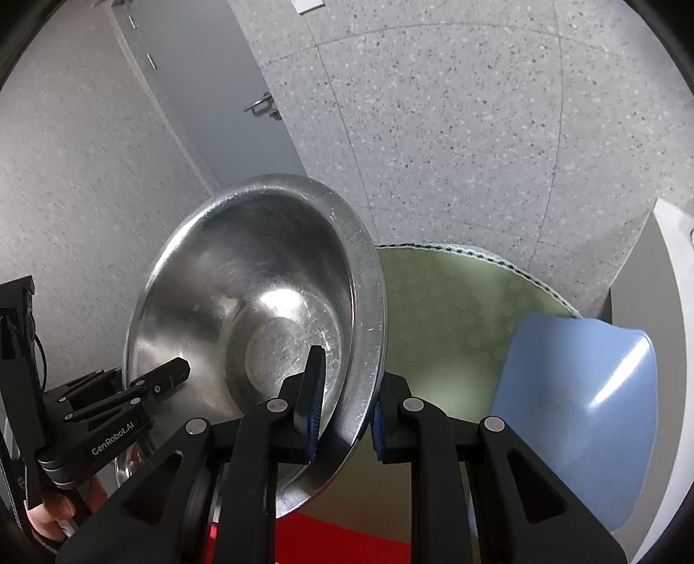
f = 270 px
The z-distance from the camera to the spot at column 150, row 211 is 119.1 cm.
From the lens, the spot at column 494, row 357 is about 21.0 cm away.
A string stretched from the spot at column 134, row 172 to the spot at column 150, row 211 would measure 26.1 cm.
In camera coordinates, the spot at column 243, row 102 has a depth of 80.0 cm.
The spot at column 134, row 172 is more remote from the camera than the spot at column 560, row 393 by 89.0 cm.
